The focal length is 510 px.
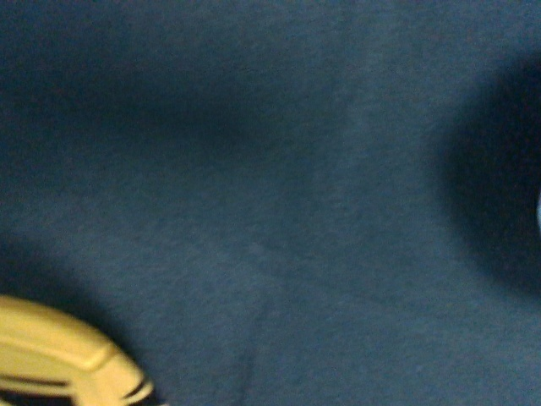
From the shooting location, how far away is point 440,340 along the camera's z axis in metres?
0.231

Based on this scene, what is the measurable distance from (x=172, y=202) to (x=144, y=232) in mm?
18

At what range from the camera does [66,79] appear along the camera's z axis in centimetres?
23.3

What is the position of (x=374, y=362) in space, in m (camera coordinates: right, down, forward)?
(0.046, 0.071, 0.232)

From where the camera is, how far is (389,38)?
0.757 feet

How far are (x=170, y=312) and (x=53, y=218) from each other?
0.067 metres

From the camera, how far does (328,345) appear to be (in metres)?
0.233

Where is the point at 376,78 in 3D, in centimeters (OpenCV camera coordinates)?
(4.7, -5.6, 23.1)

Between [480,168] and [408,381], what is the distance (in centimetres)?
10.0

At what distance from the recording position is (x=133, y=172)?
233 mm

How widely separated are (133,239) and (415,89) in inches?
5.64

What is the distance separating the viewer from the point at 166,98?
0.233m

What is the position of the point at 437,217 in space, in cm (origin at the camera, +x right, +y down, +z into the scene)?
(7.4, 0.6, 23.1)

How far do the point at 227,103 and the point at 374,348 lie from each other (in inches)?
5.06

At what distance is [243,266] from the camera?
0.232m

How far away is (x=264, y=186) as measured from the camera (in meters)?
0.232

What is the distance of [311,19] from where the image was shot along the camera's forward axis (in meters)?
0.231
